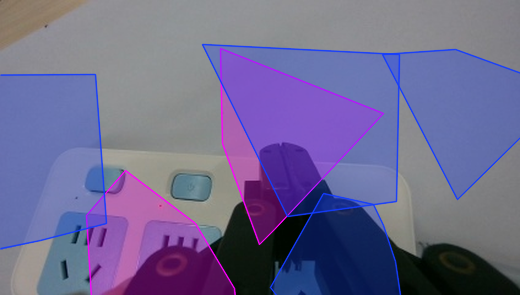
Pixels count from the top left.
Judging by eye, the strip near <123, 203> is 11.9 centimeters from the camera.
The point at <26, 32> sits 23.5 centimeters from the camera.
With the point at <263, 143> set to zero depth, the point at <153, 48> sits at 3.4 centimeters.
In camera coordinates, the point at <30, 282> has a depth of 11.3 centimeters.
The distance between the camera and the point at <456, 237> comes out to 12.5 centimeters.
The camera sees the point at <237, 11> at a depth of 18.9 centimeters.
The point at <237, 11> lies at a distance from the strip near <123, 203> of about 14.8 centimeters.
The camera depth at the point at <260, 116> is 15.9 centimeters.
